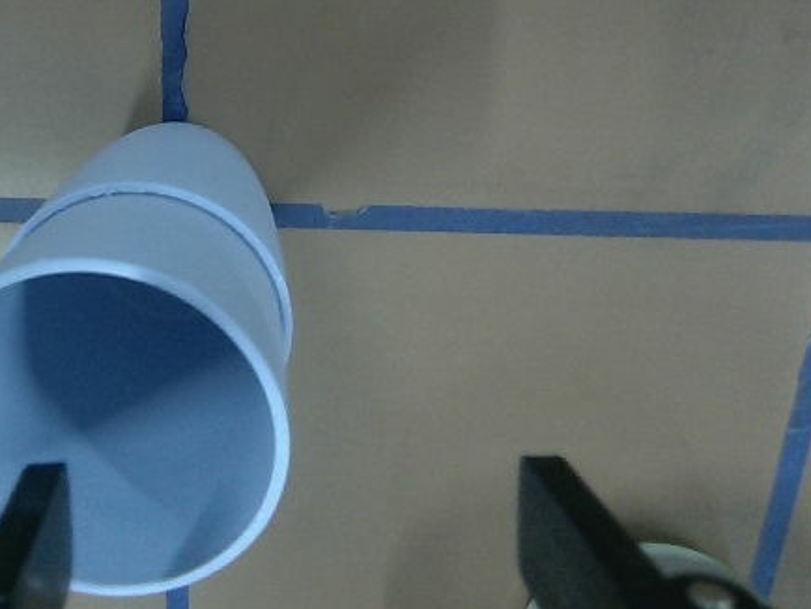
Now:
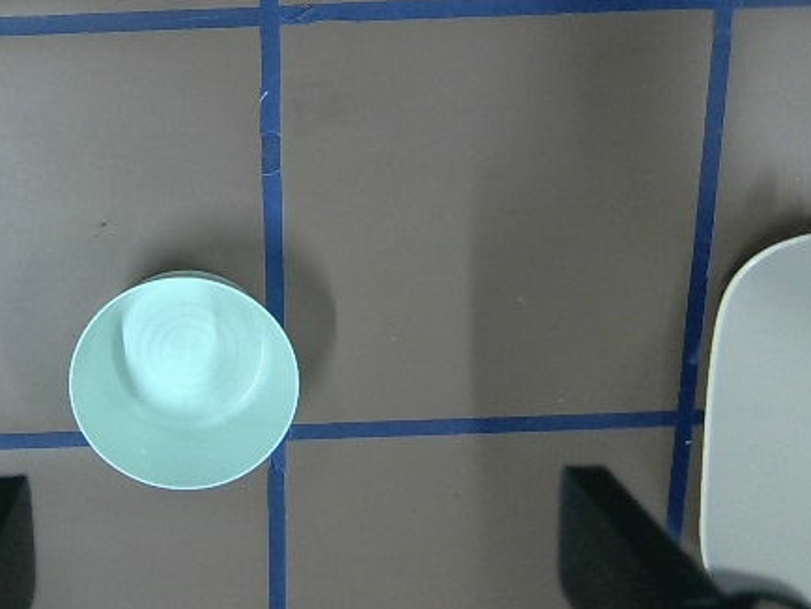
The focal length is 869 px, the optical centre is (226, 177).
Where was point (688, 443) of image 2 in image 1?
out of view
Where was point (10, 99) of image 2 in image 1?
[456, 315]
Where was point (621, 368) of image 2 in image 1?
out of view
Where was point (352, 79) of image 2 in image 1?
out of view
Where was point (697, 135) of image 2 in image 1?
out of view
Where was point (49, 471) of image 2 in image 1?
out of view
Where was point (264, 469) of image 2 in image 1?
out of view
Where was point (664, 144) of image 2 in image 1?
out of view
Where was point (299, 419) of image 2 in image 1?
out of view
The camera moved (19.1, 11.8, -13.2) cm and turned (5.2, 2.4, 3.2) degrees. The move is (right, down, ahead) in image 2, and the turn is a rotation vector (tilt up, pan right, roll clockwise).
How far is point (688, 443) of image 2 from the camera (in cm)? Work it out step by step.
Same point in image 1: out of view, so can't triangulate
Estimated depth ≈ 50.4 cm
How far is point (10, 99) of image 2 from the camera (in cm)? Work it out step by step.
Same point in image 1: (456, 315)
Lens distortion: small
Corrected for the turn = (456, 315) rotated by (-5.2, -2.4, -3.2) degrees = (431, 383)
Parallax in x = 431 − 10 = 421 px
Pixels from centre = 431 − 226 = 205 px
Depth = (focal length × move right − pixels from centre × move ahead) ÷ parallax = (869 × 19.1 − 205 × (-13.2)) ÷ 421 = (16597.9 − (-2706)) ÷ 421 = 19303.9 ÷ 421 = 45.9 cm
